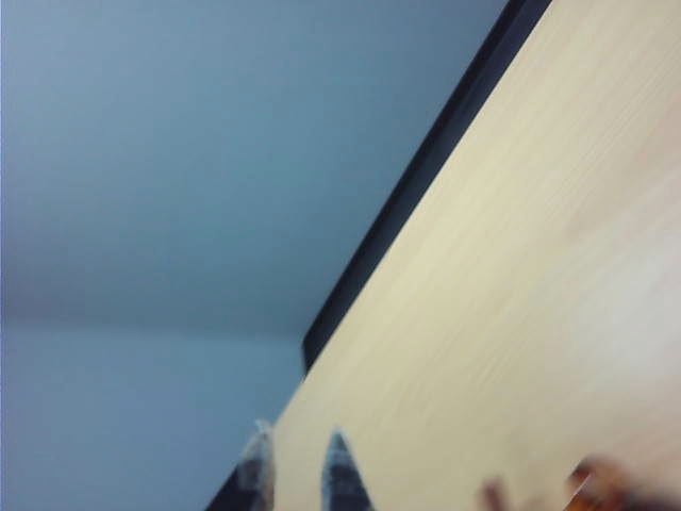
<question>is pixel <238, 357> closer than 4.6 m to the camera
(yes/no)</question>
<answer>Yes</answer>
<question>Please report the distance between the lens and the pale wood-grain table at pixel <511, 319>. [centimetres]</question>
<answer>43.7 cm.</answer>
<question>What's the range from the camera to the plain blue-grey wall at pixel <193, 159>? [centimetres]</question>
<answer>167.1 cm.</answer>
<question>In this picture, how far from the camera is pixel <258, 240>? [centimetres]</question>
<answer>About 205.1 cm from the camera.</answer>
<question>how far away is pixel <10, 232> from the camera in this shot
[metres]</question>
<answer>I'd estimate 1.748 m.</answer>
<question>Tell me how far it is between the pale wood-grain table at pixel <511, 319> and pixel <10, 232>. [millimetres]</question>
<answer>I'd say 1893 mm.</answer>
